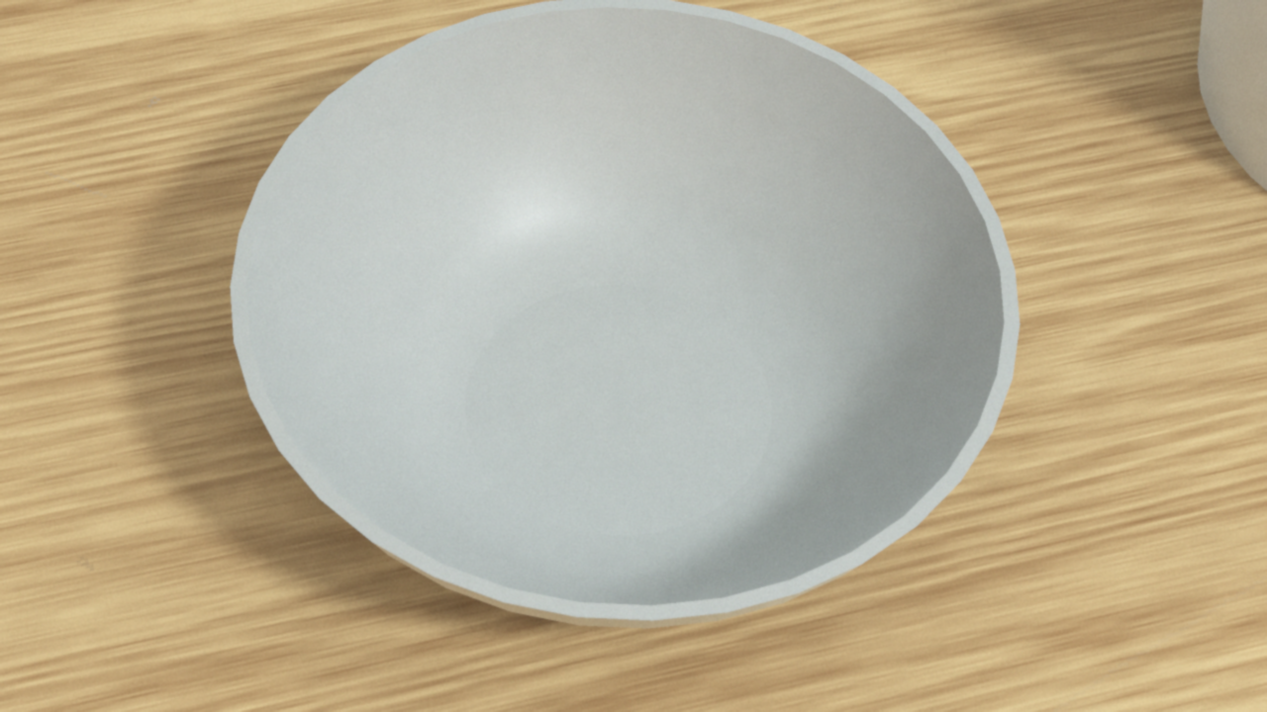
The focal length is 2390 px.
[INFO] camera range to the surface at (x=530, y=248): 51.8 centimetres
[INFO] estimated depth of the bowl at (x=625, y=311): 51.2 centimetres
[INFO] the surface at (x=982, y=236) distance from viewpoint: 47.6 centimetres
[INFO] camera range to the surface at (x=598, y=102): 51.6 centimetres
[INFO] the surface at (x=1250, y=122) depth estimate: 53.6 centimetres
